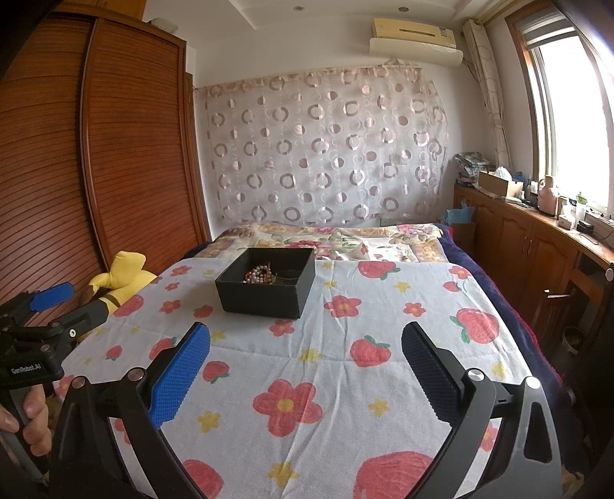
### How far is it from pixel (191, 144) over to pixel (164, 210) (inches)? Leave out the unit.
19

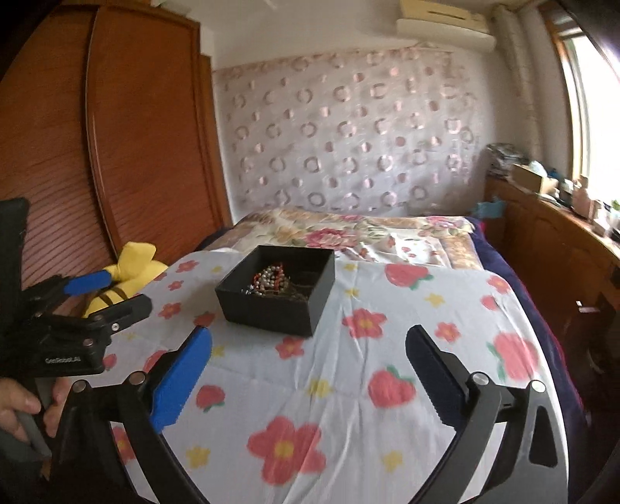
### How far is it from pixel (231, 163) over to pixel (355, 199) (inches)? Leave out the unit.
49

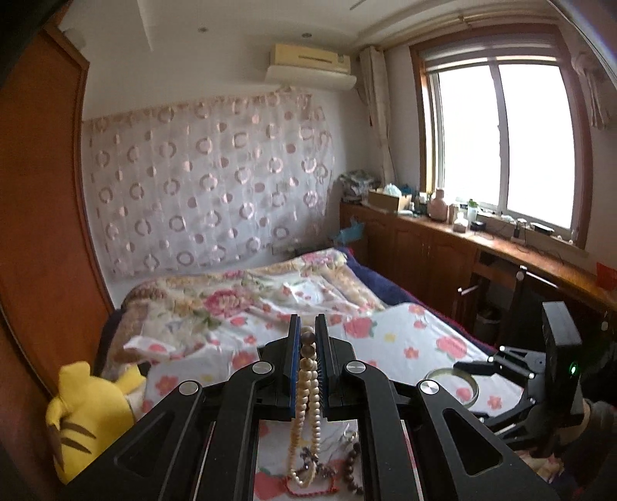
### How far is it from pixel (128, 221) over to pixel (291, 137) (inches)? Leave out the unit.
64

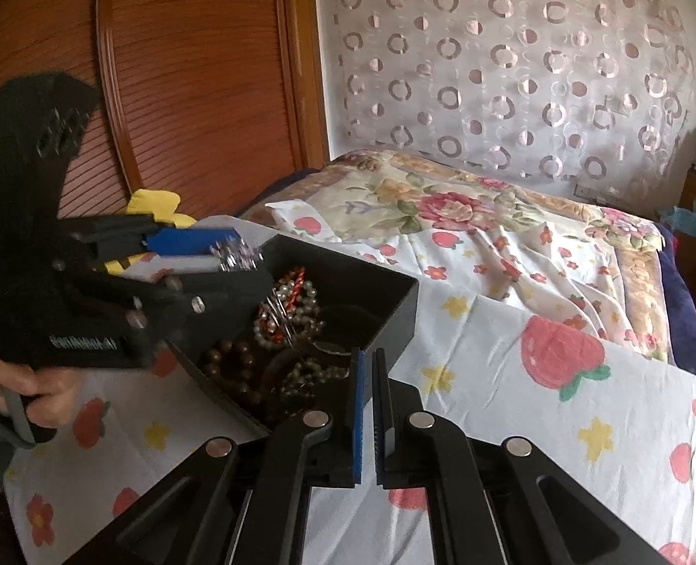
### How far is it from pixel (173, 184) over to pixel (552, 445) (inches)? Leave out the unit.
40

